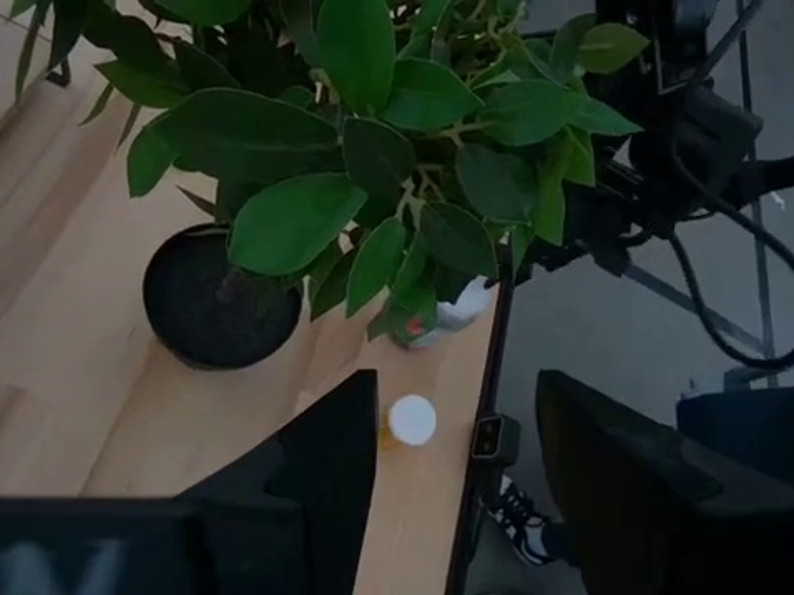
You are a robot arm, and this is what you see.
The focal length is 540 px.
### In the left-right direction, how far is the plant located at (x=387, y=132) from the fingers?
left by 17 millimeters

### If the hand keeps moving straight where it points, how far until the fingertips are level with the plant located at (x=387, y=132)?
54 millimeters

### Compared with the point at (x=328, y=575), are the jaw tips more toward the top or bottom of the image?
top

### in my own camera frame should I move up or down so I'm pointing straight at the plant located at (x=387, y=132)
up

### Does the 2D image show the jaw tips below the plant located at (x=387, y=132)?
yes

